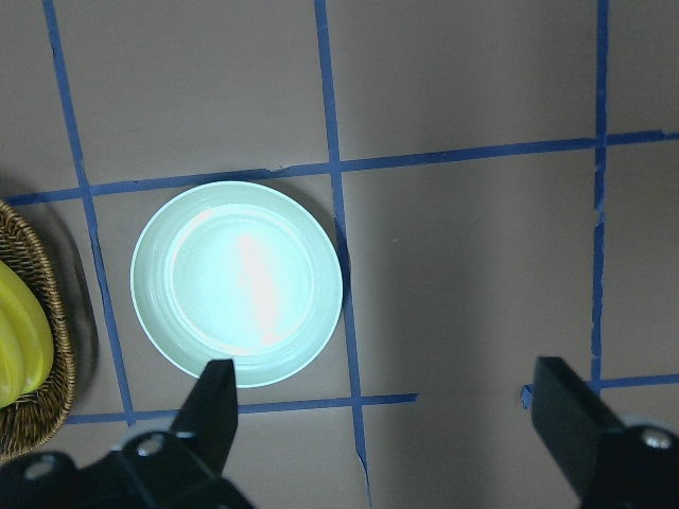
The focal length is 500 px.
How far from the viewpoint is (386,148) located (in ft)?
1.463

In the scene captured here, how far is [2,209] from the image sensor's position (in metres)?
0.435

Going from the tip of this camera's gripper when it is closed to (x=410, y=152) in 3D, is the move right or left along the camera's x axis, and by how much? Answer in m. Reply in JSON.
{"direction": "right", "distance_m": 0.044}

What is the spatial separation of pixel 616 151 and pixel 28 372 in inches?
22.47

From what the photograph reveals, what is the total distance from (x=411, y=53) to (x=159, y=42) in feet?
0.718

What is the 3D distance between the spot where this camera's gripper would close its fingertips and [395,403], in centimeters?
36.4

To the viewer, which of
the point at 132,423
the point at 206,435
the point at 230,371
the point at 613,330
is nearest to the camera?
the point at 206,435

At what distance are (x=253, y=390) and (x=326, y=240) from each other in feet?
0.591

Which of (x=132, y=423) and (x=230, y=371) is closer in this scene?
(x=230, y=371)

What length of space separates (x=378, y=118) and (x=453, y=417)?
30.5 centimetres

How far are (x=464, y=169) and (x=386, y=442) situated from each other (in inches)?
11.30

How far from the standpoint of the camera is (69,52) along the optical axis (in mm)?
436

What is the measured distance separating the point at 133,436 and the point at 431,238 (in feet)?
1.218

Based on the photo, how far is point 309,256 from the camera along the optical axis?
459 mm

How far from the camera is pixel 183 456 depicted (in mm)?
97

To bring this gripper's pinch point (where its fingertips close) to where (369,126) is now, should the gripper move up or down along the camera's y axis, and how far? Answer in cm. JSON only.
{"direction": "up", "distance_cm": 15.1}

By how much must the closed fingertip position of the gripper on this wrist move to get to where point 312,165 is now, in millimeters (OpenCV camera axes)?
(-44, -117, 292)

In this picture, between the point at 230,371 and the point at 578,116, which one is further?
the point at 578,116

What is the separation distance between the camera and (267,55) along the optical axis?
1.415 feet

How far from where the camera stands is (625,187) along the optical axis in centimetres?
44.9

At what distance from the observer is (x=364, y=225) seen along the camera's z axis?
0.462 meters

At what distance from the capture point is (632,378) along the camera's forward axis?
0.489 metres

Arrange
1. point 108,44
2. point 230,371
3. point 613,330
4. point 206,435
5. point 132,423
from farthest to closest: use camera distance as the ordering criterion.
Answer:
point 132,423 → point 613,330 → point 108,44 → point 230,371 → point 206,435

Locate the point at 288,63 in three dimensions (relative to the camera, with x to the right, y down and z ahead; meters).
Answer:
(-0.052, -0.165, 0.432)

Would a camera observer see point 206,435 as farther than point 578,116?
No

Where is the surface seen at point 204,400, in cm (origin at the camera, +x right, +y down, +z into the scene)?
(-3.5, 3.6, 11.9)

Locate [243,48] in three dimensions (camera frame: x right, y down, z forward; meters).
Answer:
(-0.091, -0.177, 0.431)
